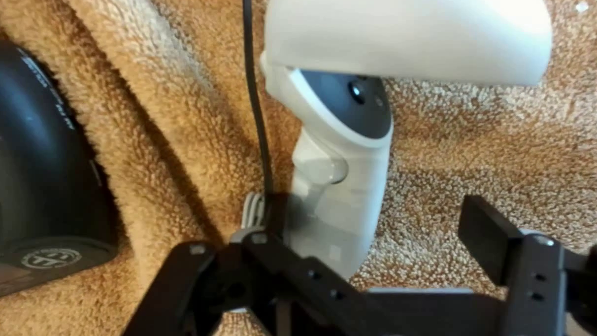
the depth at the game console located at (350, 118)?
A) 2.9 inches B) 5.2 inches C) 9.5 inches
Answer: B)
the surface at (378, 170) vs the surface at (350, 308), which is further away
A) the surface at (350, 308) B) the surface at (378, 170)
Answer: B)
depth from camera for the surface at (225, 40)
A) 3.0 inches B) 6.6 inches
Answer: B)
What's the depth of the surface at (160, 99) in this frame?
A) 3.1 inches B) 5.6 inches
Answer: B)
